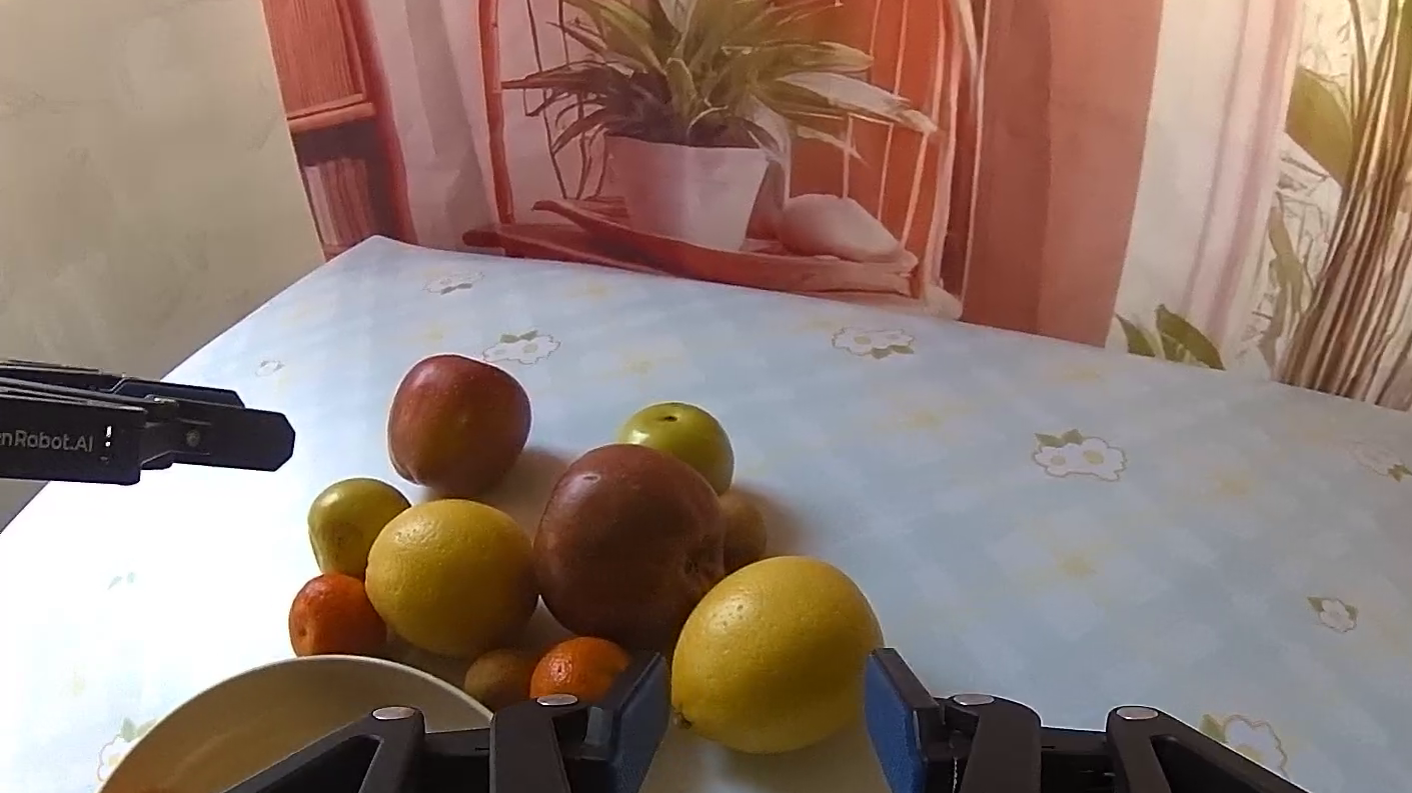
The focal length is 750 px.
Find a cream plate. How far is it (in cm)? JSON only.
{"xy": [301, 693], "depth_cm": 21.1}
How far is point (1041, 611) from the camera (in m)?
0.259
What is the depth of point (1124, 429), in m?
0.341
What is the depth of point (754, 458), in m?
0.331
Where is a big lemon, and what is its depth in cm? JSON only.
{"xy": [777, 653], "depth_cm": 19.4}
